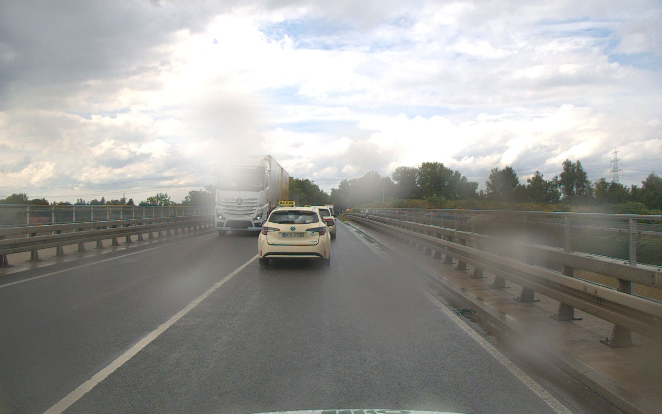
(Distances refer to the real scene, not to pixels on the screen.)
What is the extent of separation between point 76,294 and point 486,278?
289 inches

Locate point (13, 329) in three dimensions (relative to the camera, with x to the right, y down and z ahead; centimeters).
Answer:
(-390, 146, 673)

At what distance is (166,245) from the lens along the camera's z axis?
20481 mm

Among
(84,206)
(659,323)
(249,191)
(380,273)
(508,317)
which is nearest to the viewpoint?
(659,323)

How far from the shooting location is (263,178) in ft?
96.8

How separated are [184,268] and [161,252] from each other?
4.88 m

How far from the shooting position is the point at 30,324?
7039mm

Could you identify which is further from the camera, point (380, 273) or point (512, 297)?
point (380, 273)

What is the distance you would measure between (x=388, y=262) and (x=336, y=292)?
541cm

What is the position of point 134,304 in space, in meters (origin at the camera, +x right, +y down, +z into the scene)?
(-3.00, 1.43, 8.29)

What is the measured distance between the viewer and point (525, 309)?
7646 millimetres

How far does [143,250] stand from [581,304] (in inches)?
581

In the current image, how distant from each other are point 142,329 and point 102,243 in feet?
40.3

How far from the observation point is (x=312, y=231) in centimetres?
1282

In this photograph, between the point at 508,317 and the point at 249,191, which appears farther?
the point at 249,191

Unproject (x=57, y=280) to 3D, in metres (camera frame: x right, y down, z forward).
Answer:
(-5.31, 1.39, 10.59)

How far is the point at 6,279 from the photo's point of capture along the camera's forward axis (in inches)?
429

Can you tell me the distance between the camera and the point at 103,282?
10.9 metres

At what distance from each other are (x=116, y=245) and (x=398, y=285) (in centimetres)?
1193

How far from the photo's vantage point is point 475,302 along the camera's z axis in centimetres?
847

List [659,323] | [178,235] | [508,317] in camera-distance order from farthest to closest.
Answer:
1. [178,235]
2. [508,317]
3. [659,323]

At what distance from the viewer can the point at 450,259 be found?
44.9 feet
